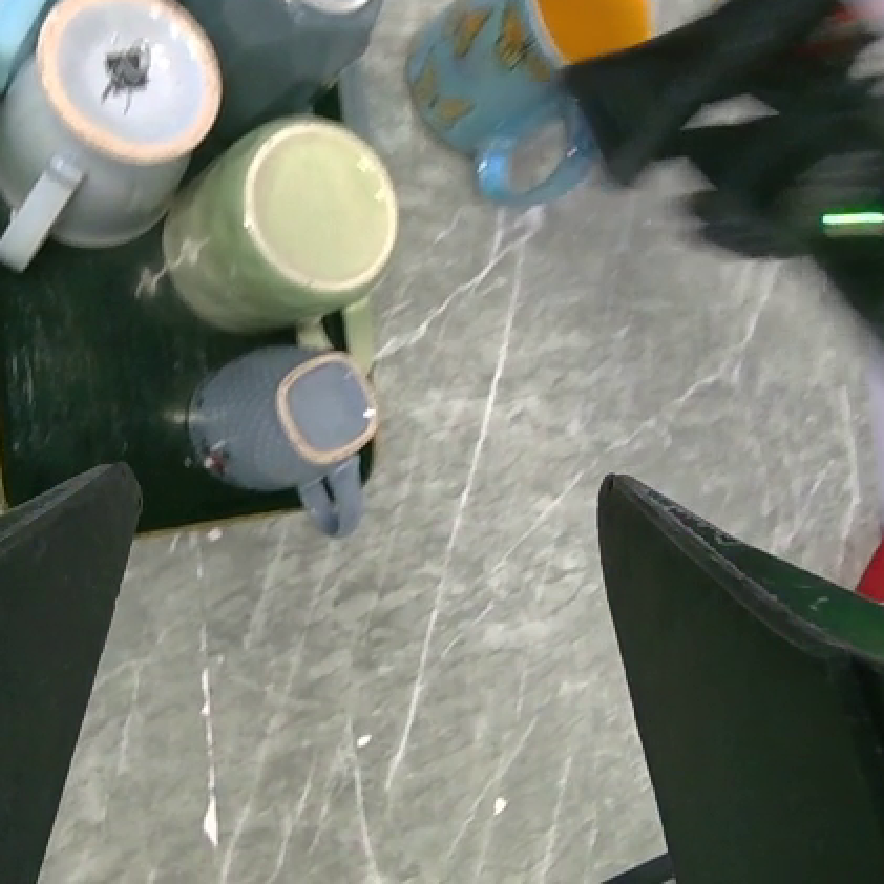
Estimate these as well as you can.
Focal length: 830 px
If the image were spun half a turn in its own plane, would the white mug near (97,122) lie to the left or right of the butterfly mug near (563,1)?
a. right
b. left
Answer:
a
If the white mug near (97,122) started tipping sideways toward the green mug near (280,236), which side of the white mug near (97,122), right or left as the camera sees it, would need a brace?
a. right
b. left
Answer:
a
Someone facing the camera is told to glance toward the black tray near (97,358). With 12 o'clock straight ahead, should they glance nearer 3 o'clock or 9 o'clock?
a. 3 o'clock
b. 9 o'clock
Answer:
a
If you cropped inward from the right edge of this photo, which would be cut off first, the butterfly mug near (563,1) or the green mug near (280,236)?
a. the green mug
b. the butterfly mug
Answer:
b
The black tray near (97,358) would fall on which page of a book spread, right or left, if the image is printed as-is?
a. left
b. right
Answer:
a
